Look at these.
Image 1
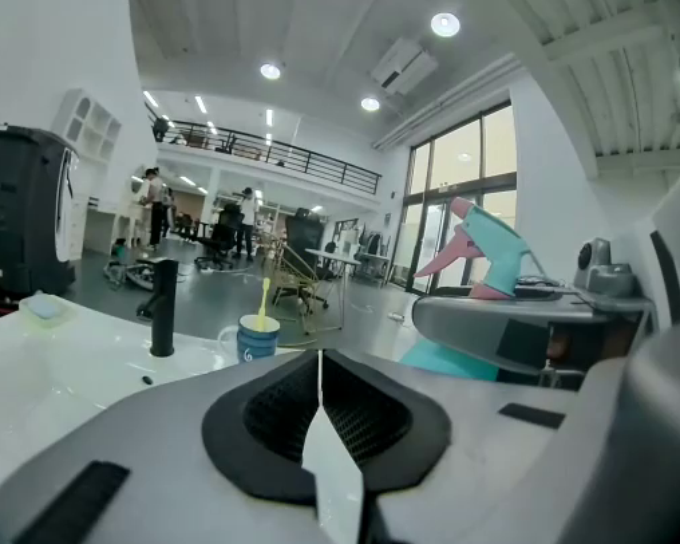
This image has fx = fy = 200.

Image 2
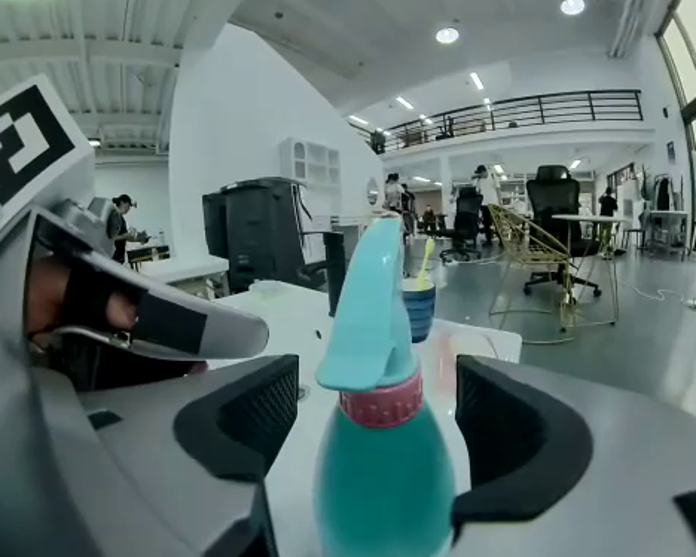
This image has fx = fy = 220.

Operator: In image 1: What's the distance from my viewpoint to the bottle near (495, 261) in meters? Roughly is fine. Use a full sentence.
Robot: Relative to the camera, the bottle near (495, 261) sits at a depth of 0.1 m.
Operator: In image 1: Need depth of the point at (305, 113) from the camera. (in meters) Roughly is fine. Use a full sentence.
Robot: From where the picture was taken, the point at (305, 113) is about 4.6 m away.
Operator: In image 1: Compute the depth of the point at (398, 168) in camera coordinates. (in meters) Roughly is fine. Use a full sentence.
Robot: The distance between the lens and the point at (398, 168) is 5.6 m.
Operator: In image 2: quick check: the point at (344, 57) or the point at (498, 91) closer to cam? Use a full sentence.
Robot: Of the point at (498, 91) and the point at (344, 57), the one nearer the lens is the point at (498, 91).
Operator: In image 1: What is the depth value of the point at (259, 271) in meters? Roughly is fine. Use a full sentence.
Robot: The point at (259, 271) sits 3.3 m from the camera.
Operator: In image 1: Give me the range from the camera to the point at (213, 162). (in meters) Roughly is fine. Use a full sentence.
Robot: The depth at the point at (213, 162) is 4.2 m.
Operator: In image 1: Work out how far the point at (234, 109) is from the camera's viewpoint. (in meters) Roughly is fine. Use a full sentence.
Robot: The point at (234, 109) appears at a camera distance of 4.1 m.
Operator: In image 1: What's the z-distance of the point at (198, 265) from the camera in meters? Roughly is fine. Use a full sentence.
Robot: The range from the camera to the point at (198, 265) is 2.5 m.
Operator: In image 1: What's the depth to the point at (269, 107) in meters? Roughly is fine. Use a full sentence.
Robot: Measured from the camera, the point at (269, 107) is 4.2 m away.
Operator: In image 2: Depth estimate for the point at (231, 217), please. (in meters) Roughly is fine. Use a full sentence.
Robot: The camera sees the point at (231, 217) at a depth of 1.7 m.
